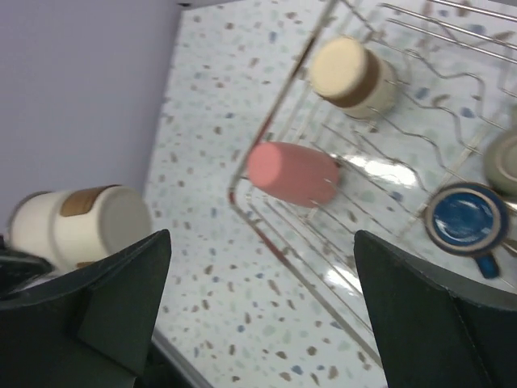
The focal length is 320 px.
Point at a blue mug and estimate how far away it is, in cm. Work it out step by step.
Location: (465, 217)
Endpoints: (454, 254), (494, 192)
Apparent span = sqrt((494 - 454)^2 + (254 - 192)^2) = 74 px
Physical span ≈ 5.7 cm
Depth = focal length * physical span / apparent span = 320 * 5.7 / 74 = 24.6 cm
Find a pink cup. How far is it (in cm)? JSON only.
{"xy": [293, 173], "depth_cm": 35.0}
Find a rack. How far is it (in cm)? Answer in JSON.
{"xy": [456, 70], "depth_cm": 35.6}
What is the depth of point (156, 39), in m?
0.736
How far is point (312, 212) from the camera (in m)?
0.467
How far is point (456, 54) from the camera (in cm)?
35.7
